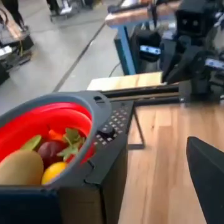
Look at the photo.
<question>Depth-wise, the spot at (111, 54) or the spot at (30, 142): which comes first?</question>
<answer>The spot at (30, 142).</answer>
<question>How far back from the lens is the spot at (52, 60)?</question>
<answer>11.3 ft.</answer>
<question>dist the spot at (30, 142) to the spot at (14, 183)?</question>
<answer>0.4 ft.</answer>
<question>I need to know which of the spot at (84, 154) and the spot at (12, 91) is farther from the camera.</question>
<answer>The spot at (12, 91).</answer>
